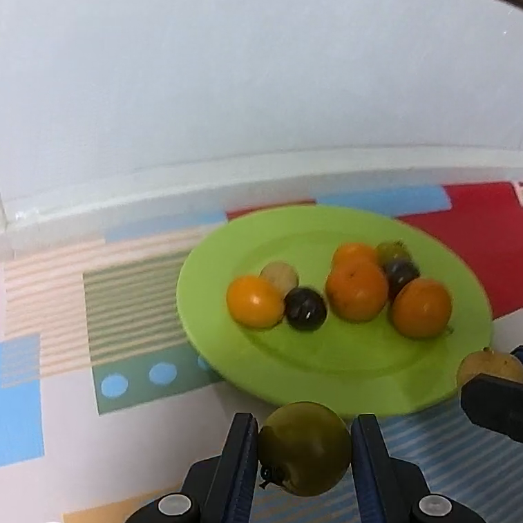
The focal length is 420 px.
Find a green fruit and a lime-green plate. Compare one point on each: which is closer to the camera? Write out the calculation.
Green fruit: at (302, 440), depth ≈ 11.2 cm
Lime-green plate: at (356, 368), depth ≈ 25.5 cm
Comparison: 11.2 < 25.5
Closer to the camera: green fruit
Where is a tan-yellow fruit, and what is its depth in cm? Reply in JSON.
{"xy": [490, 362], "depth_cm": 14.7}
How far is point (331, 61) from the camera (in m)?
0.318
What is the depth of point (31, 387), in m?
0.223
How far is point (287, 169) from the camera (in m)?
0.365
